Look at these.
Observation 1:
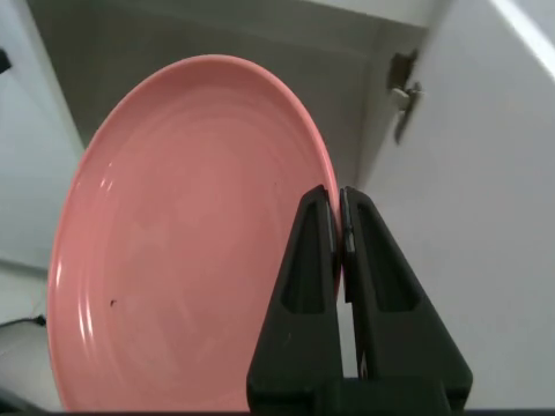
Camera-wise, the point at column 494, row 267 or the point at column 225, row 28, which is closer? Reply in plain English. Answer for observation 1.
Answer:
The point at column 494, row 267, it seems.
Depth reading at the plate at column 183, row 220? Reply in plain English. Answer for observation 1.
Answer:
It's 18.1 cm away.
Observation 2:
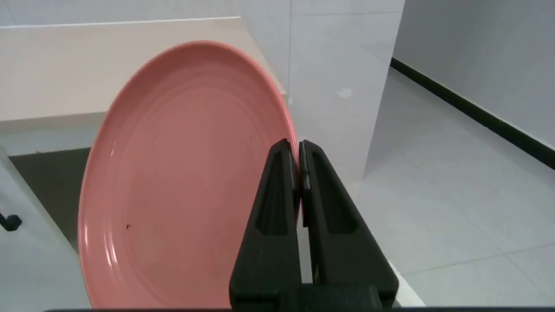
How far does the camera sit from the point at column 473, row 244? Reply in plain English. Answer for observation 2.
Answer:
Somewhere near 107.4 cm.
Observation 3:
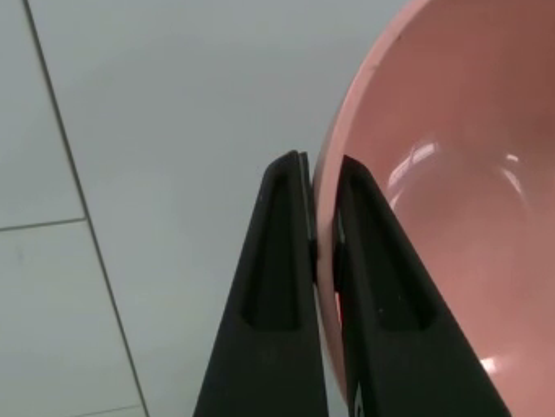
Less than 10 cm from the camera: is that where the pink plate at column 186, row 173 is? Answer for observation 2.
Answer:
no
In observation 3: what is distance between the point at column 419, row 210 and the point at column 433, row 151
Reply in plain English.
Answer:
Looks like 1.8 cm.
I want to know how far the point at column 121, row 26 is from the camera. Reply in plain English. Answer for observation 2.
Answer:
It's 76.9 cm away.
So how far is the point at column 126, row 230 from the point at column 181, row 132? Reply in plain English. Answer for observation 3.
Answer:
Approximately 7.3 cm.
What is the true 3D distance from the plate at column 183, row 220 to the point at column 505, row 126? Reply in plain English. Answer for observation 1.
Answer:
The distance is about 16.1 cm.
